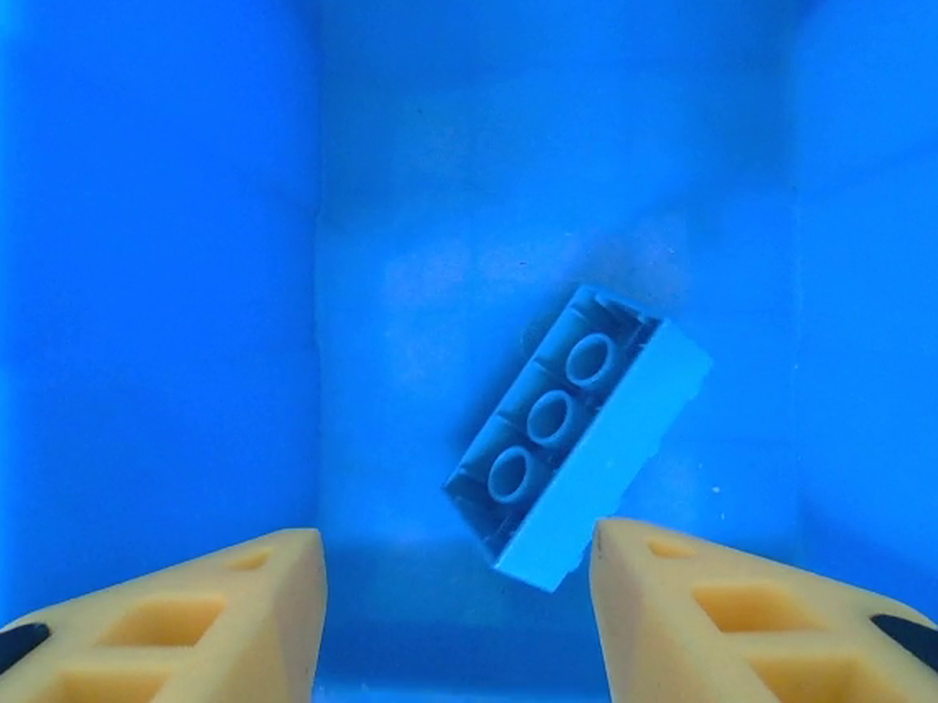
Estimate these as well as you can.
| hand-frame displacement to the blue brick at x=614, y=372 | 3 cm to the right, 0 cm up and 5 cm forward. |
